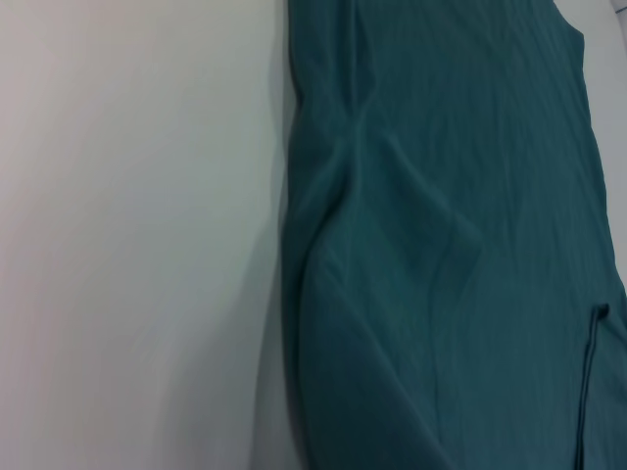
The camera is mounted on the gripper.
**Question:** How far is the blue shirt at x=441, y=245 from where the picture was taken?
**Answer:** Roughly 30.0cm.

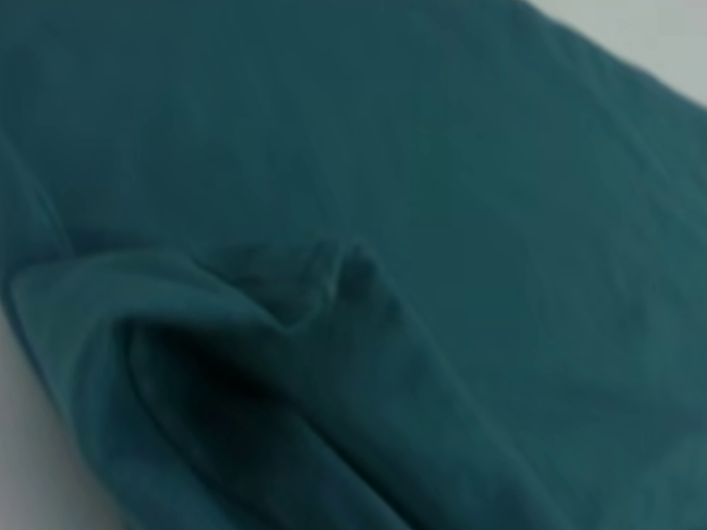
**Question:** How far is pixel x=143, y=489 from where the picture was taken?
**Answer:** Roughly 22.9cm.

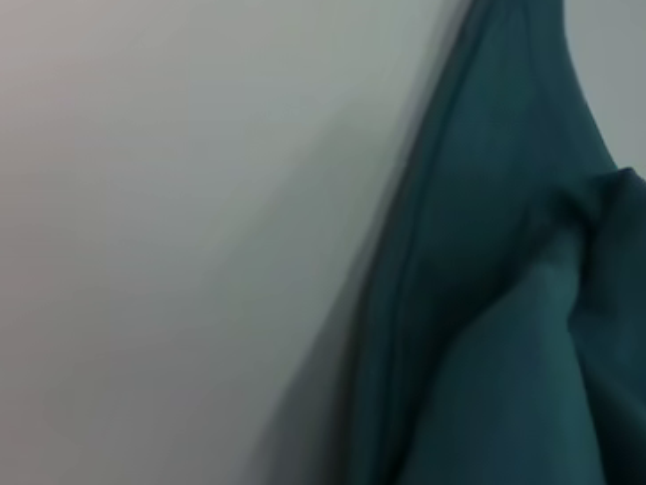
**Question:** How far is the bench at x=116, y=267 from where the picture was taken?
**Answer:** Roughly 15.3cm.

